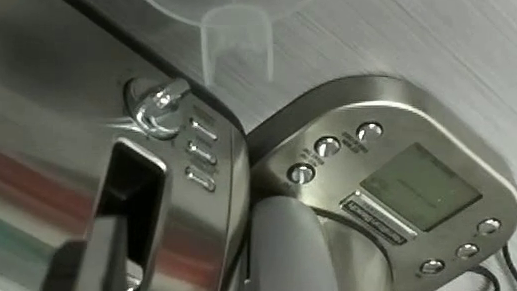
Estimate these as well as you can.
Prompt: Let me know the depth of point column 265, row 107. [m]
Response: 0.408 metres

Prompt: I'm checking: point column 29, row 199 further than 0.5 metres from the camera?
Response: no

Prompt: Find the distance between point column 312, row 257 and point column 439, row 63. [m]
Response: 0.127 metres

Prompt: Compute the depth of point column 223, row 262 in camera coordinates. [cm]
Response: 32.5 centimetres

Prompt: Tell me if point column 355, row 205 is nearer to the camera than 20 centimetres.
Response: no

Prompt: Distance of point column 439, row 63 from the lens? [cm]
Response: 39.2 centimetres

